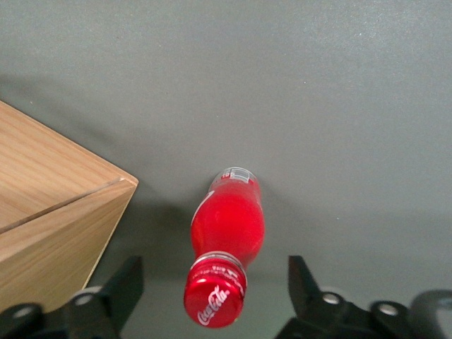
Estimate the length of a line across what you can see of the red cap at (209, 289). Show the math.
Real span ≈ 2.5 cm
Endpoints: (186, 285), (243, 295)
Apparent span = √((243 - 186)² + (295 - 285)²) = 58 px
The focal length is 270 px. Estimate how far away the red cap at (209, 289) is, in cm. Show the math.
Distance from the camera = focal length × real span / apparent span = 270 × 2.5 / 58 = 11.6 cm
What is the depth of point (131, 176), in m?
0.293
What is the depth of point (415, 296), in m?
0.313
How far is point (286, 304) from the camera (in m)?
0.322
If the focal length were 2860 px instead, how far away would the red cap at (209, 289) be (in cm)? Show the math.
Distance from the camera = focal length × real span / apparent span = 2860 × 2.5 / 58 = 123.3 cm
